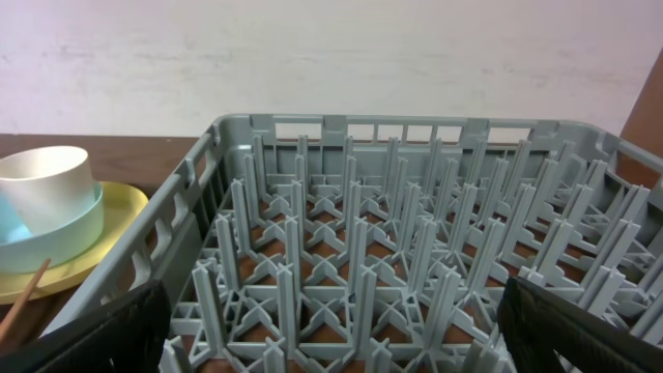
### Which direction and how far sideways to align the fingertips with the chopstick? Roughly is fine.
left: 9 in

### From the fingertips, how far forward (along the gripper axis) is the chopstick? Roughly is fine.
5 in

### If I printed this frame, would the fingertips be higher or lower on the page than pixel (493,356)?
higher

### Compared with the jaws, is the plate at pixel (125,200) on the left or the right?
left

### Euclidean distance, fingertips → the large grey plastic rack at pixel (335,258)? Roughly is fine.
9 in

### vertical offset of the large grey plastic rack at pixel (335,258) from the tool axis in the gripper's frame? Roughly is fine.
down: 5 in

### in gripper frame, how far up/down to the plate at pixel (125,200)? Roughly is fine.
down: 5 in

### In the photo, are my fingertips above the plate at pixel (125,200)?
no

